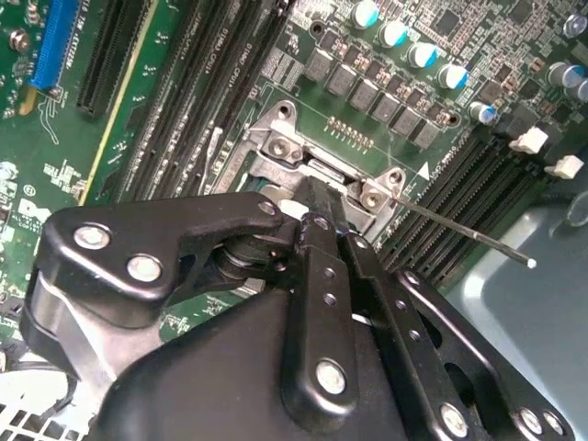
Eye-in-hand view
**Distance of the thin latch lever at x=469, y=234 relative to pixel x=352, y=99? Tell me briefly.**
The estimated distance from the thin latch lever at x=469, y=234 to pixel x=352, y=99 is 67 mm.

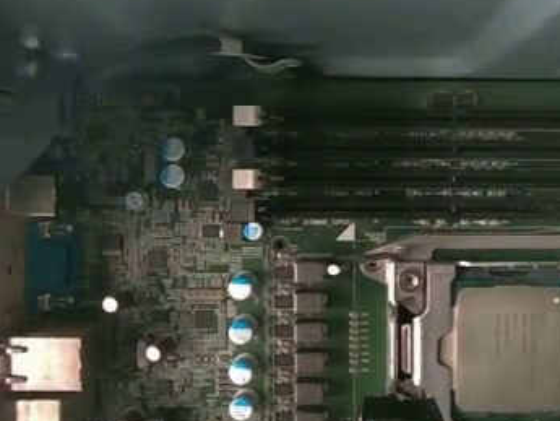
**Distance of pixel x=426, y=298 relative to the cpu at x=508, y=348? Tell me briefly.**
The estimated distance from pixel x=426, y=298 to the cpu at x=508, y=348 is 33 mm.

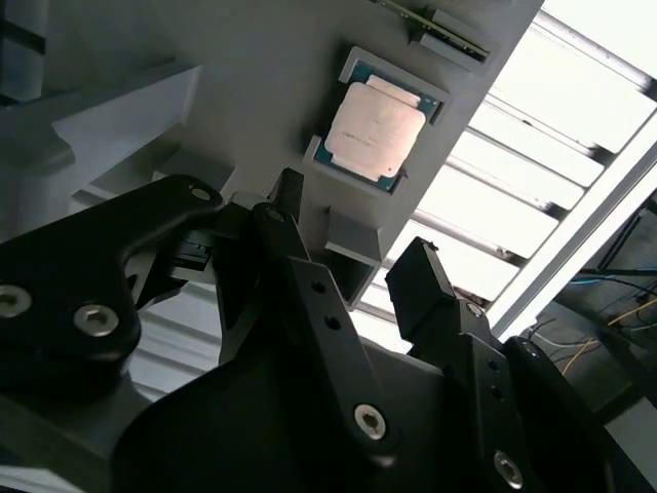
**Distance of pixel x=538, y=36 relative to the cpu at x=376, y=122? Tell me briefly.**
The estimated distance from pixel x=538, y=36 to the cpu at x=376, y=122 is 93 mm.

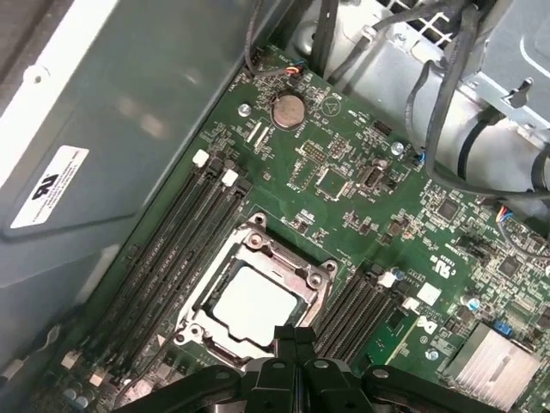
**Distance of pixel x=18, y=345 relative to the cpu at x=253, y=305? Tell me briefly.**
The estimated distance from pixel x=18, y=345 to the cpu at x=253, y=305 is 128 mm.

